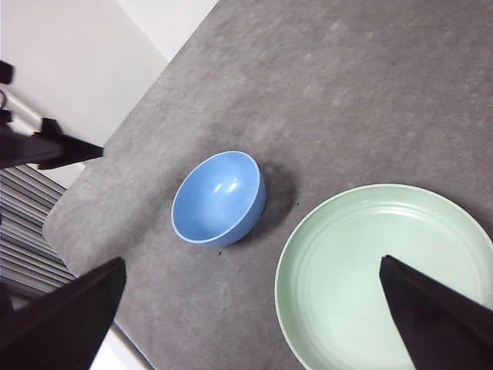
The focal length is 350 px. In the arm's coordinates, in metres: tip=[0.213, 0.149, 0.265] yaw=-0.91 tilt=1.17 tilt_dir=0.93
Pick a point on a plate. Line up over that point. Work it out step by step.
Plate: pixel (347, 277)
Where the gripper would land: below the image
Error right in the image ≈ -0.029 m
Error up in the image ≈ 0.104 m
Image right, in the arm's axes = (cos(yaw), sin(yaw)) = (cos(-0.91), sin(-0.91)) = (0.614, -0.790)
Image up, in the arm's axes = (-sin(yaw), cos(yaw)) = (0.790, 0.614)
Move = error right · image right + error up · image up = -0.029 · (0.614, -0.790) + 0.104 · (0.790, 0.614) = (0.064, 0.087) m
Goal = tip + move = (0.213, 0.149) + (0.064, 0.087) = (0.277, 0.236) m
Length of the move = √(0.064² + 0.087²) = 0.108 m
Lined up to begin with (within 0.02 m)? 0.108 ≥ 0.02, so no
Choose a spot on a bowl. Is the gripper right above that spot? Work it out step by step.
Bowl: pixel (217, 197)
Where the gripper would land: below the image
Error right in the image ≈ -0.189 m
Error up in the image ≈ 0.259 m
Image right, in the arm's axes = (cos(yaw), sin(yaw)) = (cos(-0.91), sin(-0.91)) = (0.614, -0.790)
Image up, in the arm's axes = (-sin(yaw), cos(yaw)) = (0.790, 0.614)
Move = error right · image right + error up · image up = -0.189 · (0.614, -0.790) + 0.259 · (0.790, 0.614) = (0.089, 0.308) m
Goal = tip + move = (0.213, 0.149) + (0.089, 0.308) = (0.302, 0.457) m
Length of the move = √(0.089² + 0.308²) = 0.321 m
Lined up (within 0.02 m)? 0.321 ≥ 0.02, so no
